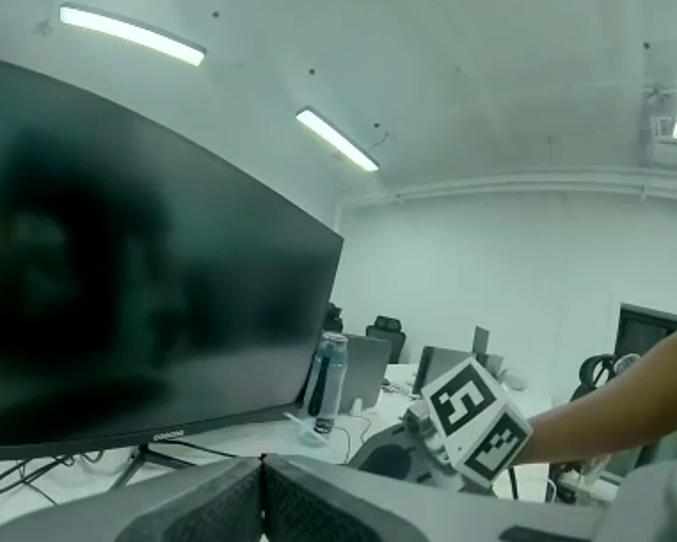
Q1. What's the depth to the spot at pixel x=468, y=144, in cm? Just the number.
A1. 342.6

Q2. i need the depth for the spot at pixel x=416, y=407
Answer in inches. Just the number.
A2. 9.9

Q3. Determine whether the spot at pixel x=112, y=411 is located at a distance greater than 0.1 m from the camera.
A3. yes

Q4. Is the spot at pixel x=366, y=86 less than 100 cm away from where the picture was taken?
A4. no

